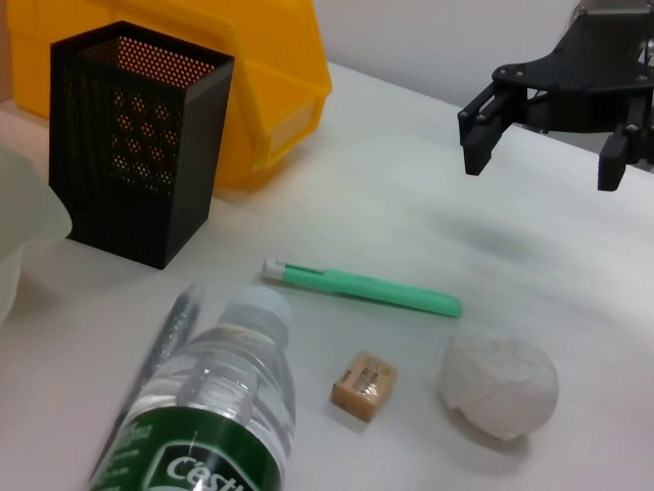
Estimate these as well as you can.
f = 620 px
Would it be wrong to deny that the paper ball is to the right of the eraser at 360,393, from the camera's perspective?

yes

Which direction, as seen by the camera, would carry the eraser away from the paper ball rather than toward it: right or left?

left

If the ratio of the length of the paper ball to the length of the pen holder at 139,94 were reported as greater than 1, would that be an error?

yes

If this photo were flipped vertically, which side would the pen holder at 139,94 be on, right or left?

left

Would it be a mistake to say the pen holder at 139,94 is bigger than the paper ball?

no

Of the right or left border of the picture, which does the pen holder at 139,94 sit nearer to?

left

